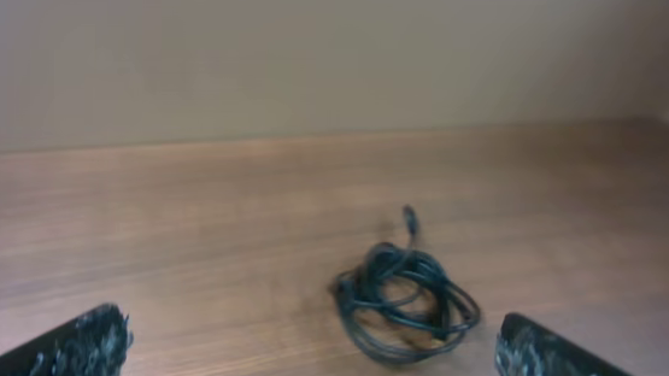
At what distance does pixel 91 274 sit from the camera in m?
0.419

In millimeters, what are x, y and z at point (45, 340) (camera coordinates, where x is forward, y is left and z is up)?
(69, 53, -28)

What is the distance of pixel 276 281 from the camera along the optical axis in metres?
0.447

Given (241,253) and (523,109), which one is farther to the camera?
(523,109)

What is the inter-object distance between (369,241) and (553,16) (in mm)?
498

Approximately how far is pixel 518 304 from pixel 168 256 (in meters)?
0.420

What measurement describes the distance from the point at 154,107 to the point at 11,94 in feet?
0.589

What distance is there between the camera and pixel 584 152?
759mm

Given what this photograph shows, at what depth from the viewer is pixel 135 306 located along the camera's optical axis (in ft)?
1.310

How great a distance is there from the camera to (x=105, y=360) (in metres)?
0.084

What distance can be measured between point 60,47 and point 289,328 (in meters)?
0.453

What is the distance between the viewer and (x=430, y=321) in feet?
1.435

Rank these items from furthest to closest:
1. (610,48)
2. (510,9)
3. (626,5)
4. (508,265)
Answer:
(610,48)
(626,5)
(510,9)
(508,265)

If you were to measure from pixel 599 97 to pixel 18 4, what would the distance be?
994 mm

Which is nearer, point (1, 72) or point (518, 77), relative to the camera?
point (1, 72)

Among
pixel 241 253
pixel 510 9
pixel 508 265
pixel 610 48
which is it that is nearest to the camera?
pixel 241 253

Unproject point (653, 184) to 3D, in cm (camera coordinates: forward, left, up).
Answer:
(70.5, -56.0, 0.5)

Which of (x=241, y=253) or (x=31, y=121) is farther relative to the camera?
(x=31, y=121)

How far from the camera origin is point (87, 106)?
54.0 cm

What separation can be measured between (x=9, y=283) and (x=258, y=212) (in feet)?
0.933

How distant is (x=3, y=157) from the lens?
53.7 cm

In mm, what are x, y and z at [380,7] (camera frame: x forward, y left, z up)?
(568, -66, 260)

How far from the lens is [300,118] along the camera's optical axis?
0.656 metres
